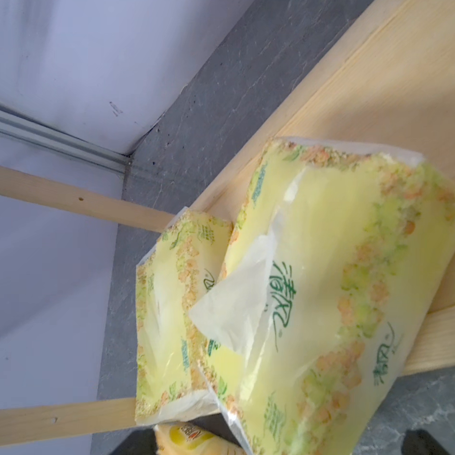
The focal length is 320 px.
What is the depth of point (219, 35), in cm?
38.4
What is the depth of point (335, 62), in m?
0.197
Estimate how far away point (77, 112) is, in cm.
54.1
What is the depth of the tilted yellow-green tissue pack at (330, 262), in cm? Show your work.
Actual size: about 11.3 cm
Edge pixels: (246, 449), (382, 149)
Size in pixels = sqrt((382 - 246)^2 + (449 - 149)^2) = 329 px
Distance = focal length * actual size / size in pixels = 320 * 11.3 / 329 = 11.0 cm
